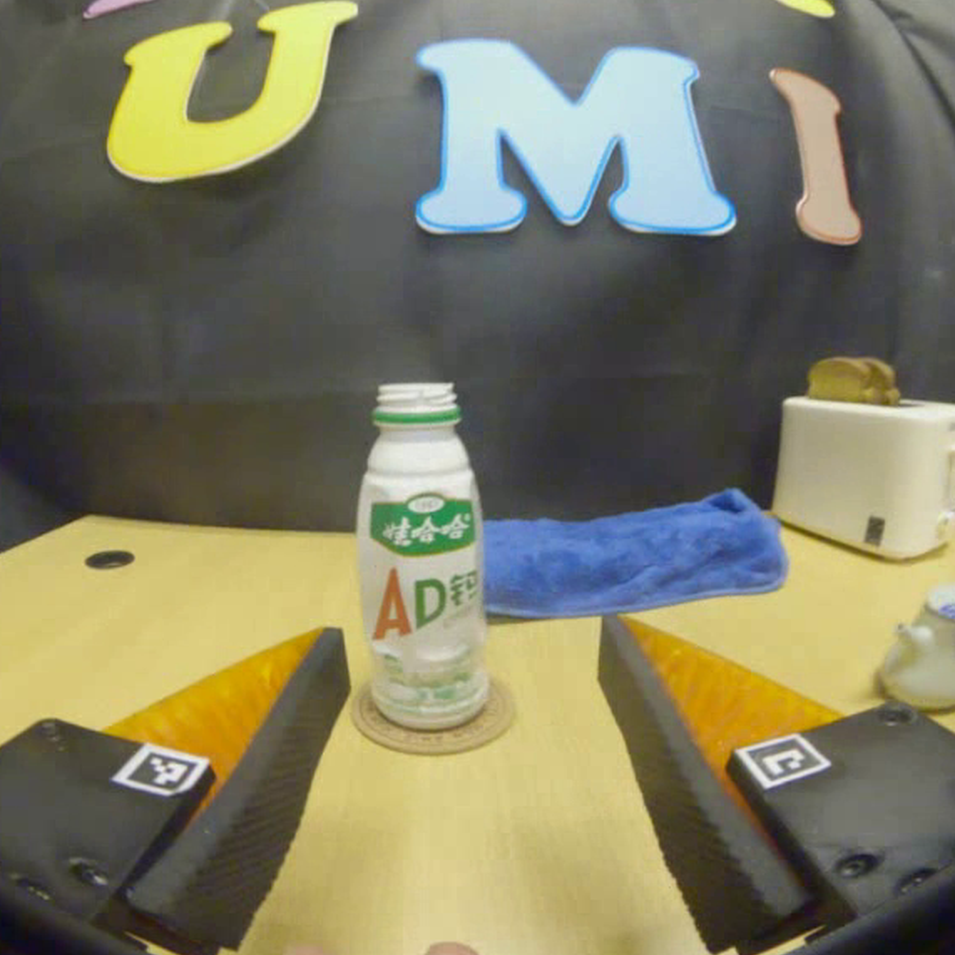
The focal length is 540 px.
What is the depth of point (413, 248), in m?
0.569
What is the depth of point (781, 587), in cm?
40.3
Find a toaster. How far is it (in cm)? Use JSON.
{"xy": [868, 455], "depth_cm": 43.9}
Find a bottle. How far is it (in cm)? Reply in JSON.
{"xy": [423, 594], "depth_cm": 23.8}
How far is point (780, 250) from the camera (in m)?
0.601
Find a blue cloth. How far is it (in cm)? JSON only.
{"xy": [661, 556], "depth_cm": 45.0}
